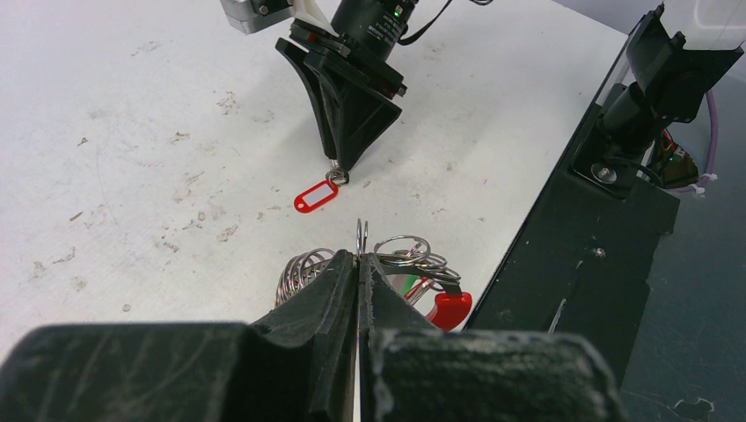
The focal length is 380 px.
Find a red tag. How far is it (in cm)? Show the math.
Pixel: (325, 191)
Opposite edges: (295, 209), (336, 184)
Size in pixels = √((336 - 295)² + (209 - 184)²) = 48 px
Real size ≈ 4.9 cm
Depth = focal length × real size / size in pixels = 380 × 4.9 / 48 = 38.8 cm
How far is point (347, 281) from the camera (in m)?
0.111
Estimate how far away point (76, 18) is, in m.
0.482
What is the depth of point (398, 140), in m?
0.437
